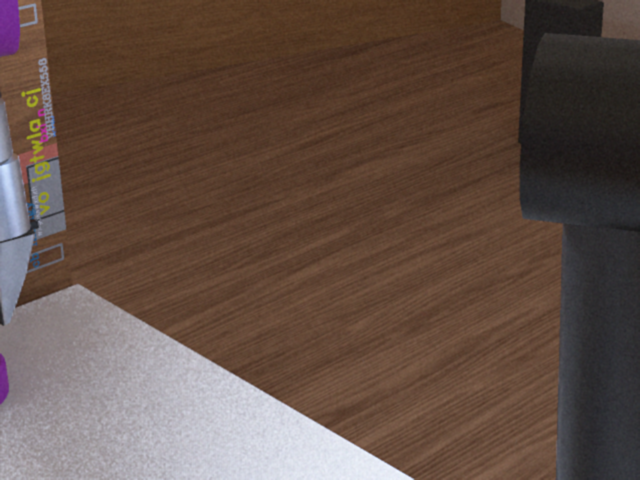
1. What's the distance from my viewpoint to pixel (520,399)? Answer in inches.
100.2
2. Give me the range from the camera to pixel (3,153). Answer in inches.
34.9
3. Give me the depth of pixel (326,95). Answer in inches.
163.1
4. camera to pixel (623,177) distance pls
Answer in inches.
23.9
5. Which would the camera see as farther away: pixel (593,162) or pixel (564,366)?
pixel (564,366)
